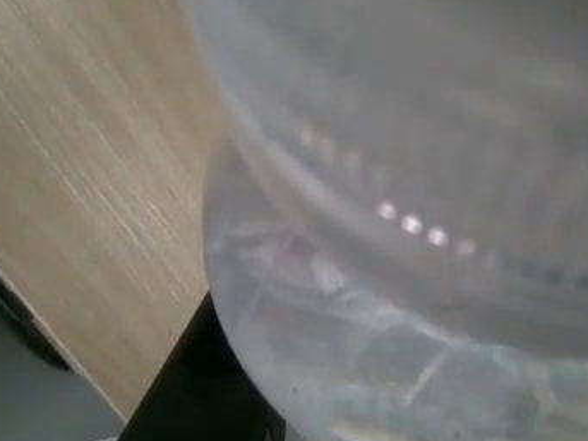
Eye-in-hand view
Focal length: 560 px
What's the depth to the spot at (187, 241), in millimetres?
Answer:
About 419 millimetres from the camera.
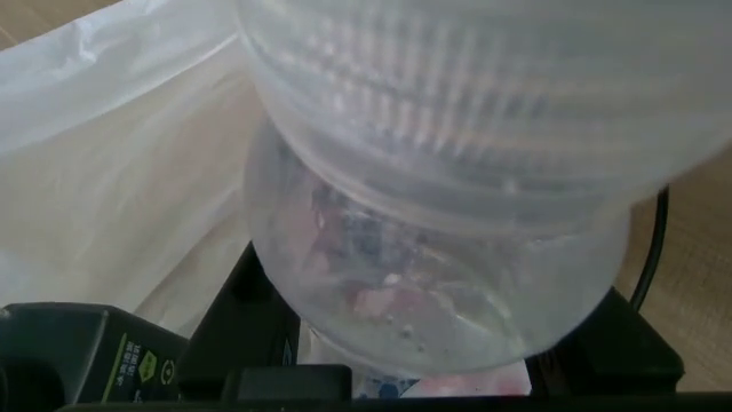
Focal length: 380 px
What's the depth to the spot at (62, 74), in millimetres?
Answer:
About 151 millimetres from the camera.
